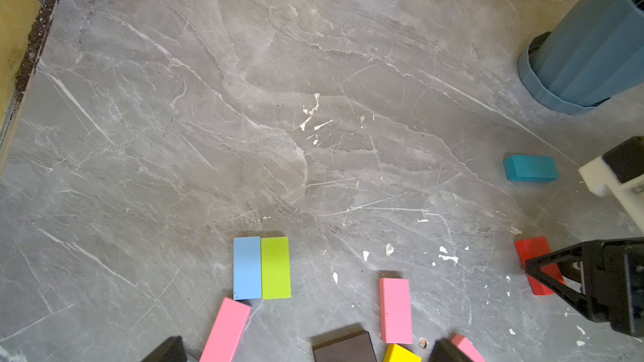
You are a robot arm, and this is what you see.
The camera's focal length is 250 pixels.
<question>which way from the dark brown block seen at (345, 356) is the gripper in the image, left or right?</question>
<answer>left</answer>
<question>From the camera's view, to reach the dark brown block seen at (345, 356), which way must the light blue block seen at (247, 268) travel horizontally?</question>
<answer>right</answer>
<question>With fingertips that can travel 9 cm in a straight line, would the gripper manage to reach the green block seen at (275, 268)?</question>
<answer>no</answer>
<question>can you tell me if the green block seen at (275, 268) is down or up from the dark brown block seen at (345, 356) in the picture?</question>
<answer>up</answer>
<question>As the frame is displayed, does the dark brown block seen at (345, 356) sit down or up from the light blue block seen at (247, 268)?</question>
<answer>down</answer>
